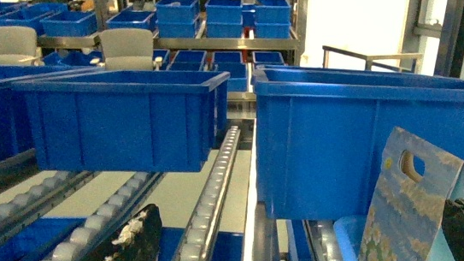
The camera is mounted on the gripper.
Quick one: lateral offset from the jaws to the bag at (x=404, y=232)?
Right by 10.0 centimetres.
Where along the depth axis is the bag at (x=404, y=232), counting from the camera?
28.4 centimetres.
